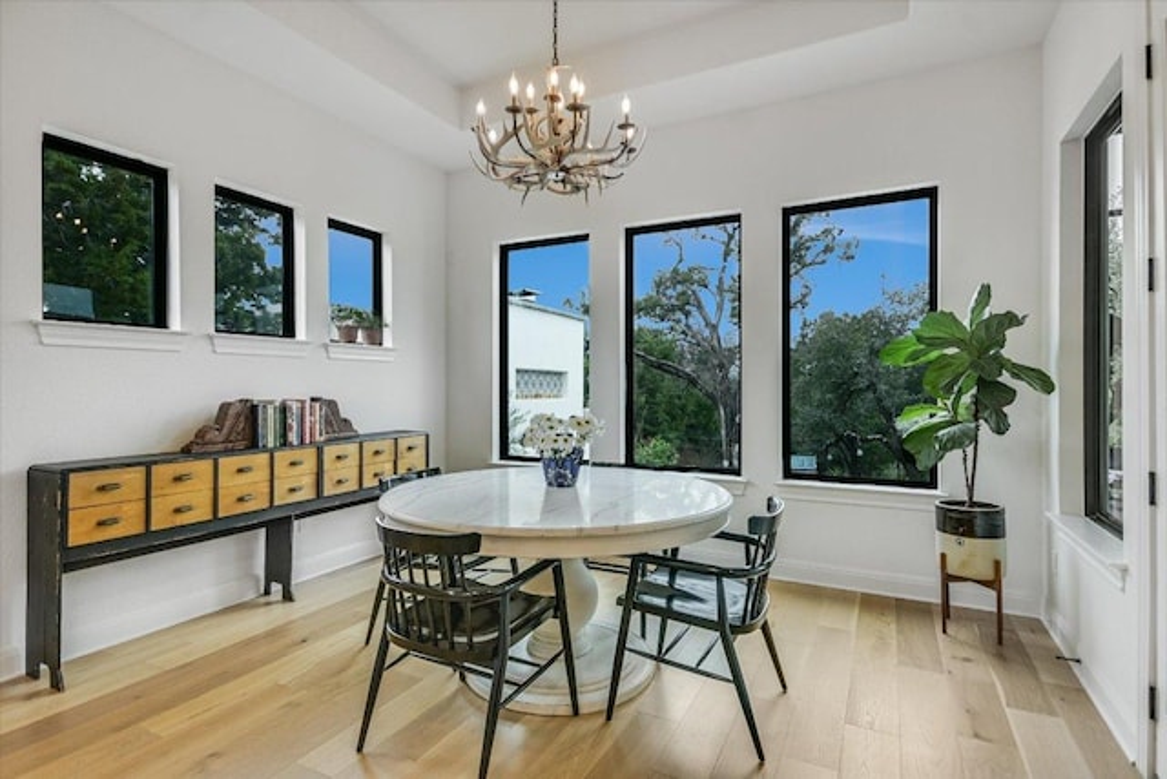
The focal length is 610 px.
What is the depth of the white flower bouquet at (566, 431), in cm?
273.4
